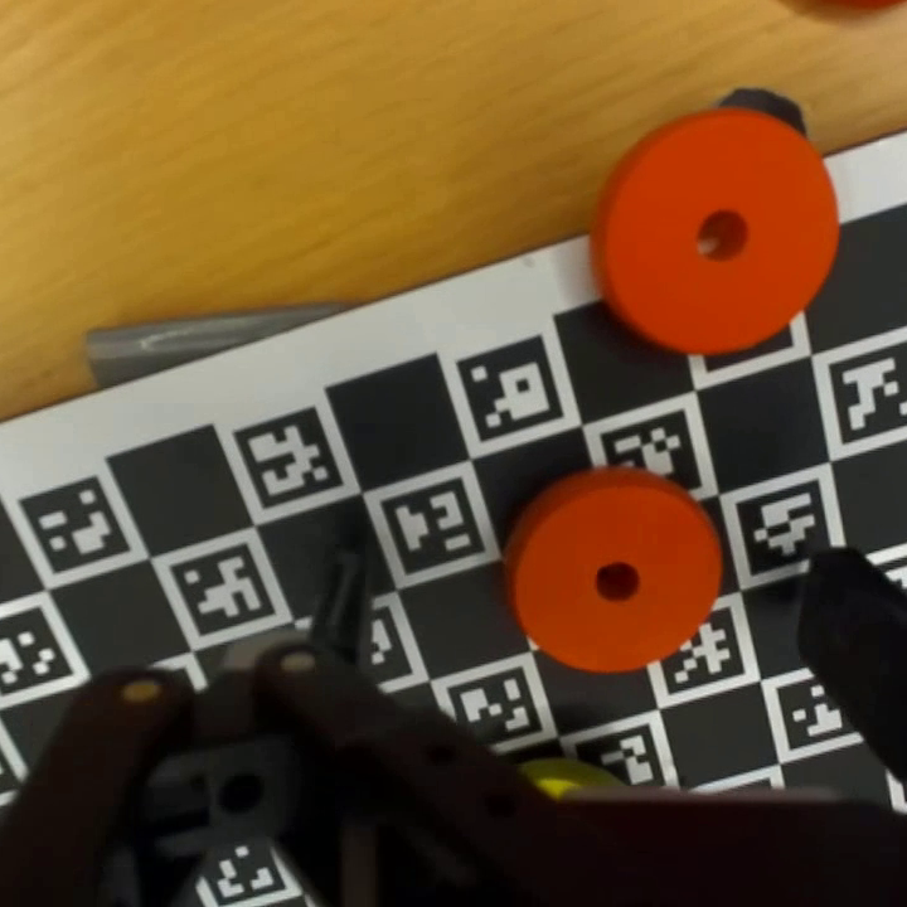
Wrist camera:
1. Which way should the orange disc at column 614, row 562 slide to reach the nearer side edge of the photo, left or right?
Right.
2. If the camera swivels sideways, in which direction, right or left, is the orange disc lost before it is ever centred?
Left.
